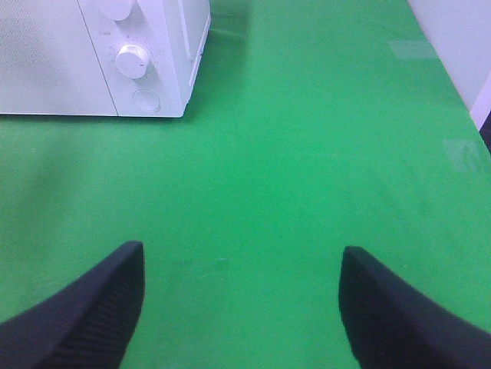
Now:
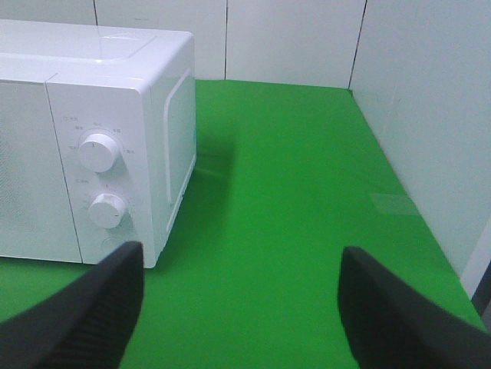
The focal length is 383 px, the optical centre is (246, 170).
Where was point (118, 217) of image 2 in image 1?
[143, 66]
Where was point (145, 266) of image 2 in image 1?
[174, 115]
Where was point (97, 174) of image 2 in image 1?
[117, 24]
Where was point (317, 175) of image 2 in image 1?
[336, 27]
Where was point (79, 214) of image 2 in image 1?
[107, 67]
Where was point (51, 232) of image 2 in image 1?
[85, 88]
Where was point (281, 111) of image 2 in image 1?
out of view
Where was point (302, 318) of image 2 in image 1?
[318, 151]
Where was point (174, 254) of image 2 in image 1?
[199, 107]
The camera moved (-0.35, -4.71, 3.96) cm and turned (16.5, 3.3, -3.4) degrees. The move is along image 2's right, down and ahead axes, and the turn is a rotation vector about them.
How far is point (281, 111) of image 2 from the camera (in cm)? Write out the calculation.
In image 1: out of view, so can't triangulate
Depth by eye: about 94.8 cm
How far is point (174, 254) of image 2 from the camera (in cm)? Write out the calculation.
In image 1: (199, 107)
Lens distortion: small
With the camera's turn undone = (199, 107) rotated by (-16.5, -3.3, 3.4) degrees = (177, 215)
Shift in y = 215 - 254 = -39 px
Pixels from centre = 215 - 170 = 45 px
Depth = (focal length * move down - pixels from centre * move ahead) / shift = (383 * (-4.71) - 45 * 3.96) / (-39) = (-1803.93 - 178.2) / (-39) = -1982.13 / (-39) = 50.8 cm
